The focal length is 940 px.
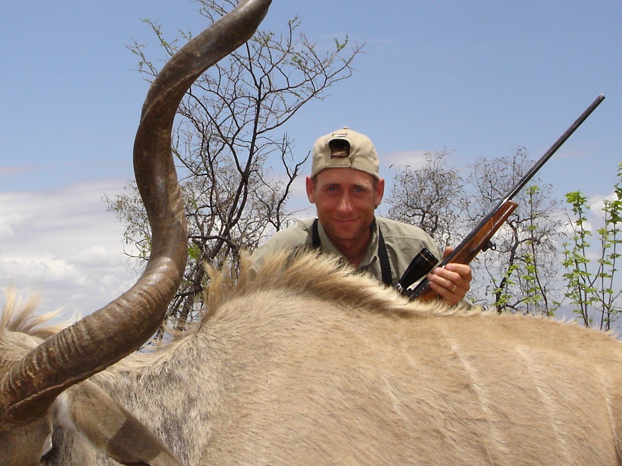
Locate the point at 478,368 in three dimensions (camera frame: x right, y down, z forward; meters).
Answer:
(0.70, 0.56, 3.95)

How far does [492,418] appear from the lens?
3.80 metres

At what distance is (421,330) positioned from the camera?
13.4ft

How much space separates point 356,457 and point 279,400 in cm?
35

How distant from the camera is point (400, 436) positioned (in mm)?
3614

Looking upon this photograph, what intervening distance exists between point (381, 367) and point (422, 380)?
18 centimetres

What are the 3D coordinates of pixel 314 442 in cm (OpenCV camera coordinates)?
(1, 76, 343)

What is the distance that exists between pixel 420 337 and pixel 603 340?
0.97m

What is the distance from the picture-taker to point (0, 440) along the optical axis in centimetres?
298

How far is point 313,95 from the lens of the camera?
10340 mm

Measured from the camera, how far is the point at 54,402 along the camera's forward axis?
3219mm

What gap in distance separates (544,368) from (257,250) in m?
2.09

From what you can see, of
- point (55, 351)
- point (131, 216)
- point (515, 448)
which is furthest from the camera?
point (131, 216)

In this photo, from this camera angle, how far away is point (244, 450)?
3.41 meters

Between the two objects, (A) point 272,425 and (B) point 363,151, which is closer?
(A) point 272,425

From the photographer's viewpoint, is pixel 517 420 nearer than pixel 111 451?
No

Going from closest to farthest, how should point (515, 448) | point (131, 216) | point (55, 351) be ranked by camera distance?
point (55, 351), point (515, 448), point (131, 216)

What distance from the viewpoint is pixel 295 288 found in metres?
4.12

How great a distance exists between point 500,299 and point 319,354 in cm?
543

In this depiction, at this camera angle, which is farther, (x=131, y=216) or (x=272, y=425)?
(x=131, y=216)

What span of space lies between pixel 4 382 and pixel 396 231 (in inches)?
146

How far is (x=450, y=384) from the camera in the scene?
12.6 feet

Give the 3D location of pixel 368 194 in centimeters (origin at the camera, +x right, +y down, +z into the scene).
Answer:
(34, -23, 556)
